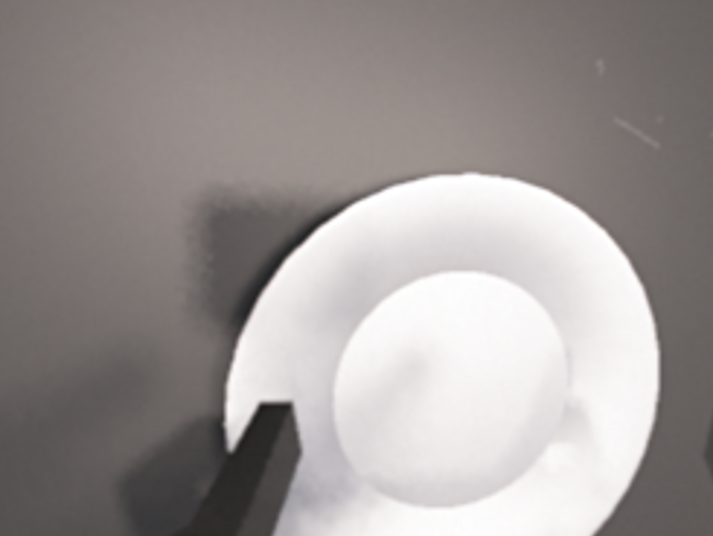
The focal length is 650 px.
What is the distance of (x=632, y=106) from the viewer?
274 mm

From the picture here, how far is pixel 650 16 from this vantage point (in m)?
0.27

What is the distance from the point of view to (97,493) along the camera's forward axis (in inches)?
10.27

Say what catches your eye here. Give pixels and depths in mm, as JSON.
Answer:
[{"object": "plate", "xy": [449, 391], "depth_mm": 273}]

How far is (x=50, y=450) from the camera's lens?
0.841 ft

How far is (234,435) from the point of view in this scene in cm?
24.9

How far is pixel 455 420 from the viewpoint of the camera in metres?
0.28

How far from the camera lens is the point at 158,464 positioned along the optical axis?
26.3cm

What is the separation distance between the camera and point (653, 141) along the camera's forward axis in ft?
0.91
